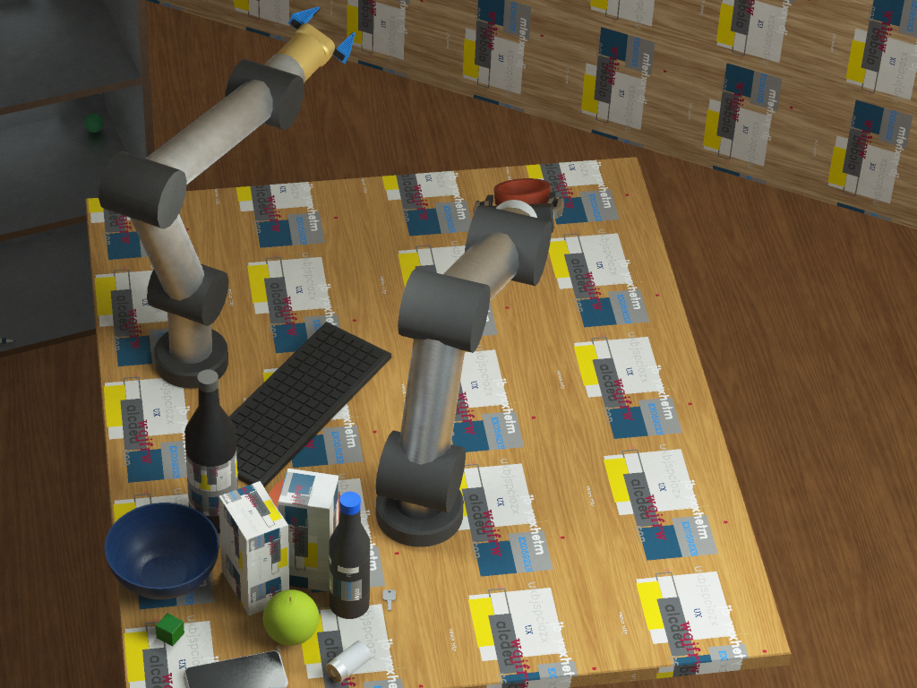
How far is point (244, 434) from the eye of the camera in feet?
13.633

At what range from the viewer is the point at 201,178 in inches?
233.44

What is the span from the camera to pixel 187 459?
3939 millimetres

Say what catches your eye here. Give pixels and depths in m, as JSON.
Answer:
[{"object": "cube", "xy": [169, 629], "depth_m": 3.852}, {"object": "box", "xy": [309, 525], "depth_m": 3.852}]

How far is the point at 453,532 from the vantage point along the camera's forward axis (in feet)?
13.219

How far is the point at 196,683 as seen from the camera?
3.809 m

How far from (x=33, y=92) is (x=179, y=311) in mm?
1121

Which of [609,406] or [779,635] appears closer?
[779,635]

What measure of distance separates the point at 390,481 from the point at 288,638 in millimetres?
292

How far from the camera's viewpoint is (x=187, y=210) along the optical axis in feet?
14.924

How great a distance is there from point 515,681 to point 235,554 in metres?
0.449

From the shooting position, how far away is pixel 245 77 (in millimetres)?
4219

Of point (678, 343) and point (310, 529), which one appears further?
point (678, 343)

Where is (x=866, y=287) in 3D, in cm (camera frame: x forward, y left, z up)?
(574.8, -88.7, 12.4)

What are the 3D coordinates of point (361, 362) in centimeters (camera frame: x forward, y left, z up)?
(427.9, 15.7, -3.0)

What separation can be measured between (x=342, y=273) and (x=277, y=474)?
18.56 inches

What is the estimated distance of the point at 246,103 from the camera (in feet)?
13.574

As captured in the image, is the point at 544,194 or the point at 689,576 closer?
the point at 689,576
